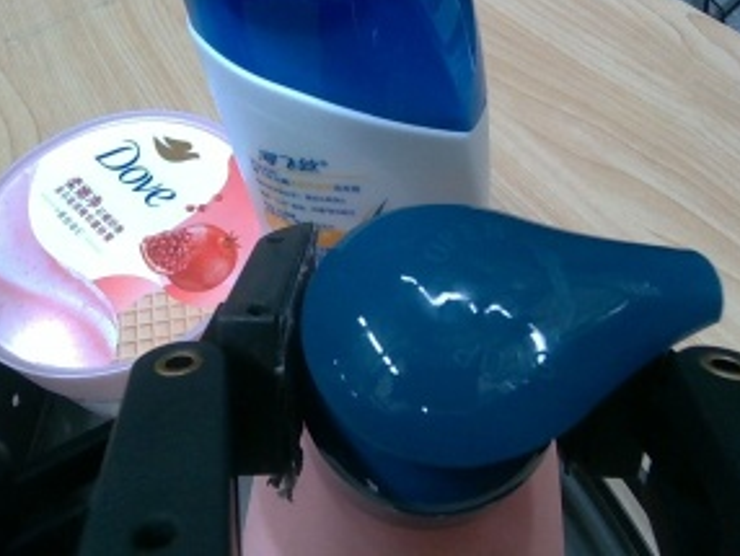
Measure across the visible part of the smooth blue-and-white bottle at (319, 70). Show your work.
Real size ≈ 4.8 cm
Opposite edges: (216, 98), (474, 29)
Size in pixels = √((474 - 216)² + (98 - 29)²) = 267 px
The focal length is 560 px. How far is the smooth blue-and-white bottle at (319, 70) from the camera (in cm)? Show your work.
Distance = focal length × real size / size in pixels = 560 × 4.8 / 267 = 10.1 cm
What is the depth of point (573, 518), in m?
0.183
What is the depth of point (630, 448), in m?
0.081
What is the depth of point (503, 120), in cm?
28.4
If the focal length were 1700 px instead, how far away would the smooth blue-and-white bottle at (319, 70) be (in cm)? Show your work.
Distance = focal length × real size / size in pixels = 1700 × 4.8 / 267 = 30.6 cm
